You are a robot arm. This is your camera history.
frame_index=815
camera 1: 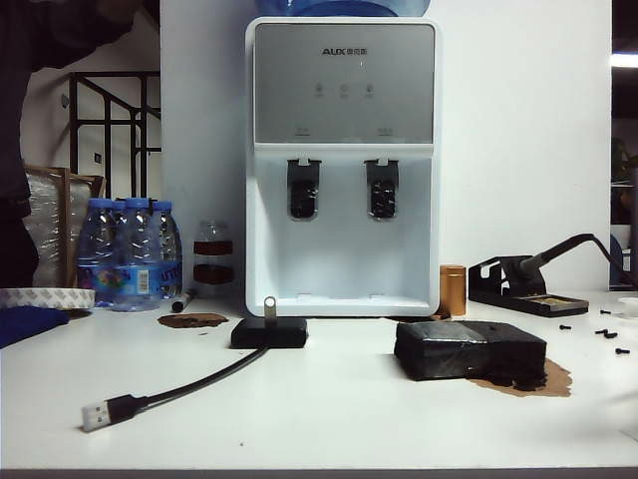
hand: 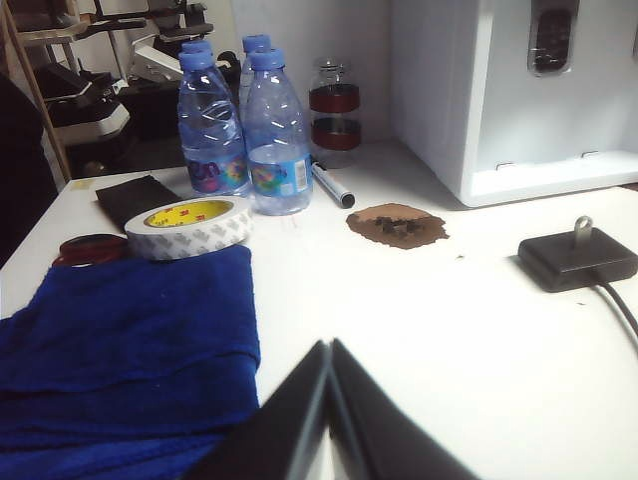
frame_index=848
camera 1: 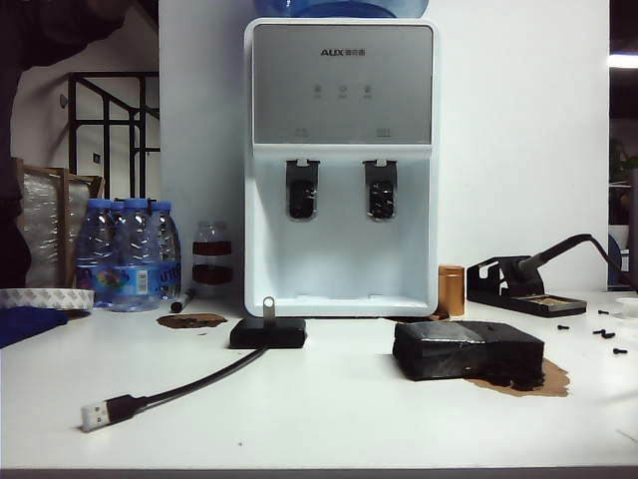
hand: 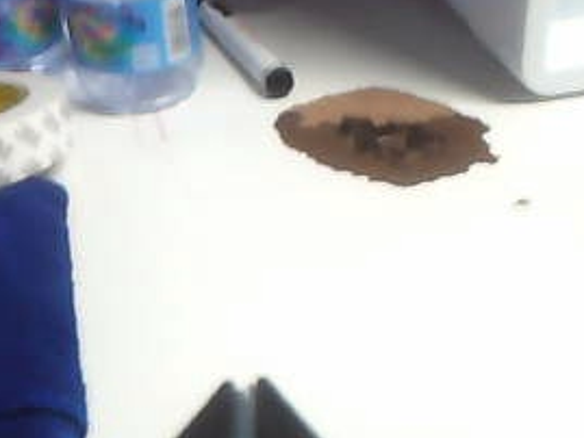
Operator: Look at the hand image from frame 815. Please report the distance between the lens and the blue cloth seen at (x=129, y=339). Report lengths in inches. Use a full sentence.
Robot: The z-distance from the camera to the blue cloth seen at (x=129, y=339) is 12.7 in.
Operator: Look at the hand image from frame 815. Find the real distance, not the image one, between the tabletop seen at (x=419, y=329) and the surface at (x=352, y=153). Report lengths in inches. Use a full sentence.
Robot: The actual distance between the tabletop seen at (x=419, y=329) and the surface at (x=352, y=153) is close to 12.9 in.
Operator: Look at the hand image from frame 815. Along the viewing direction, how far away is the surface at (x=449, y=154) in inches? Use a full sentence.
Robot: Seen from the camera, the surface at (x=449, y=154) lies at a depth of 18.9 in.
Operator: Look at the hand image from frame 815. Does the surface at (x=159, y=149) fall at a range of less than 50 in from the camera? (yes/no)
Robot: No.
